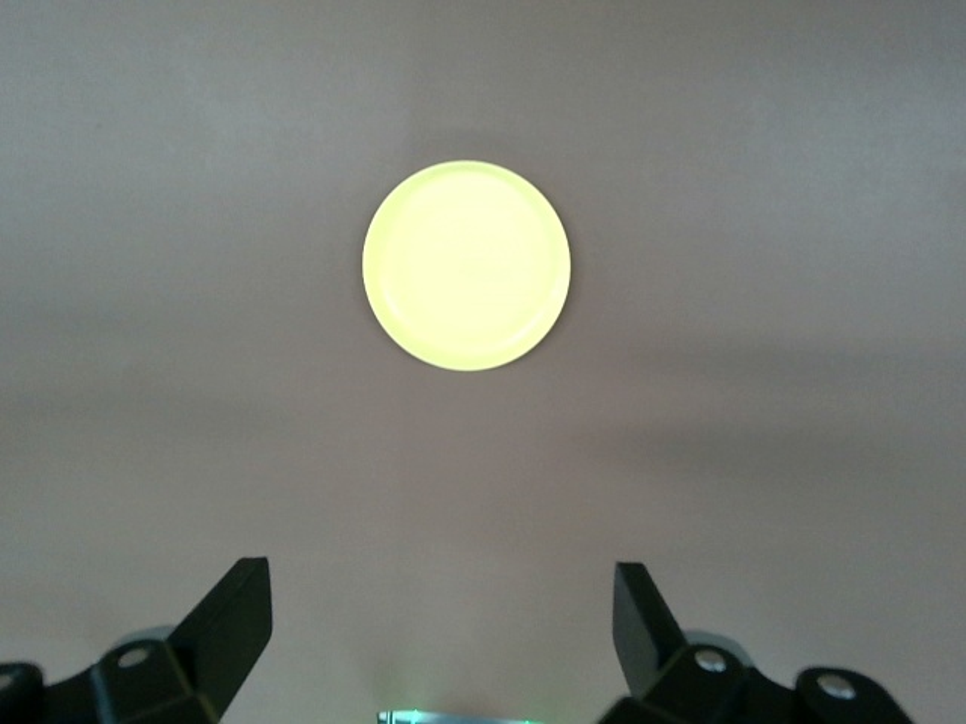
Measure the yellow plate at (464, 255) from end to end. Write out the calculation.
Physical size: about 18.7 cm
Edge pixels: (466, 162), (466, 370)
Apparent size = 370 - 162 = 208 px
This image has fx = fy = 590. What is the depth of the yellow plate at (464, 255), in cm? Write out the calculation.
Distance from the camera = focal length * physical size / apparent size = 590 * 18.7 / 208 = 53.0 cm
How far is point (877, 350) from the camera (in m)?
0.543
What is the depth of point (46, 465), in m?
0.609
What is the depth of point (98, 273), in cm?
55.4
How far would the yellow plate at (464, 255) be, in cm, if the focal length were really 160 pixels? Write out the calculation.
Distance from the camera = focal length * physical size / apparent size = 160 * 18.7 / 208 = 14.4 cm
